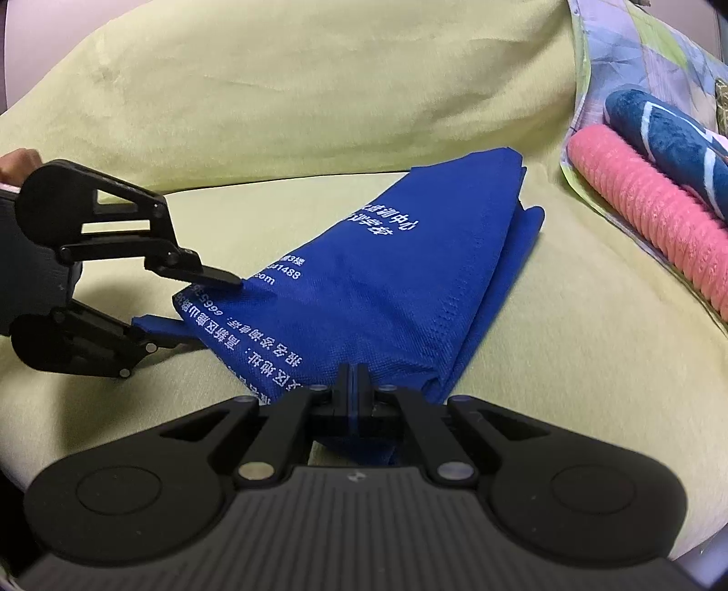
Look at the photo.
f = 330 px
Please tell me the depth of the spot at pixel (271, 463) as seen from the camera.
5.7 cm
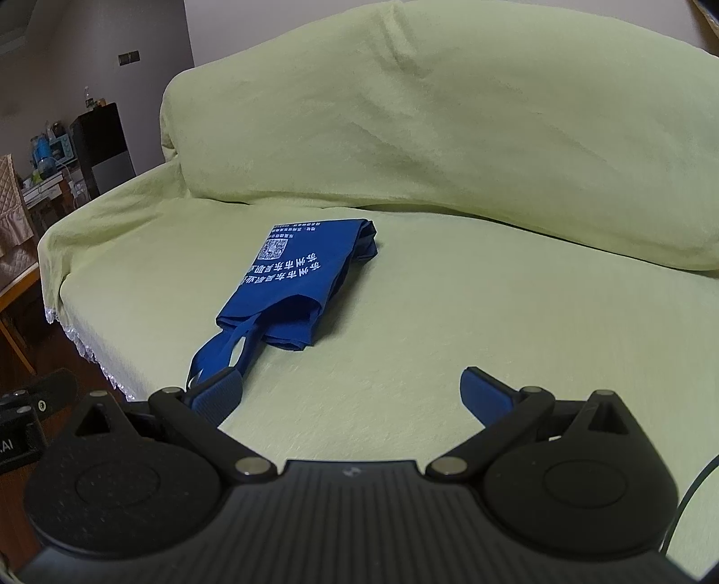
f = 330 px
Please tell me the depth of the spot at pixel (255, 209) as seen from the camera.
90.1 cm
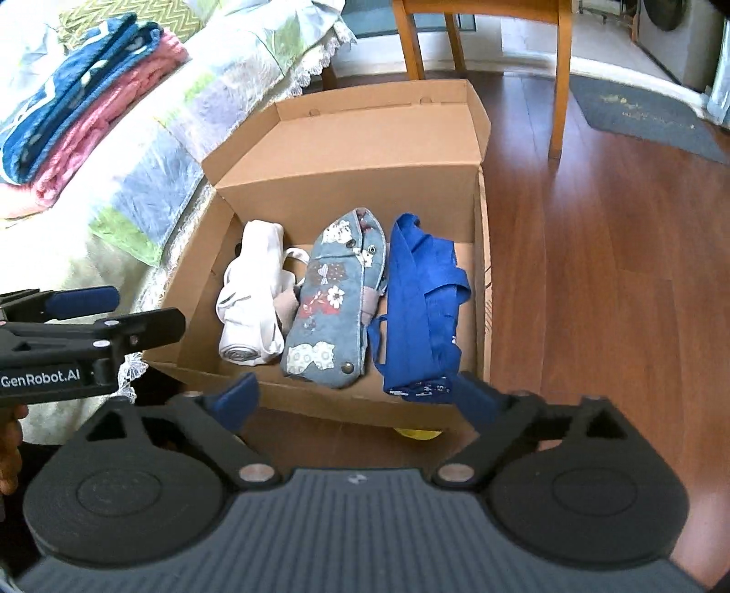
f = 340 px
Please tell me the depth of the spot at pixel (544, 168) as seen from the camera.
71.8 cm
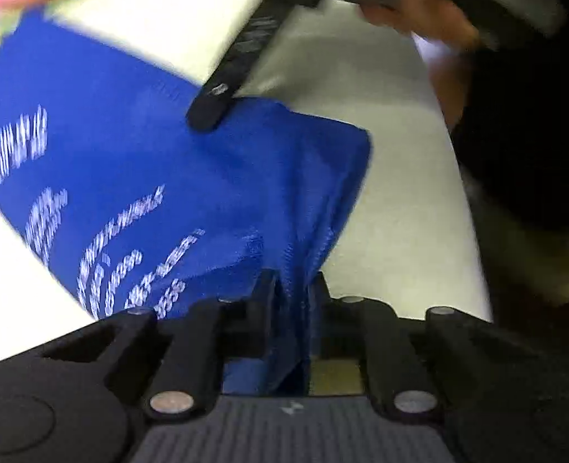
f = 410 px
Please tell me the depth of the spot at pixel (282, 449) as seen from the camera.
5.5 cm
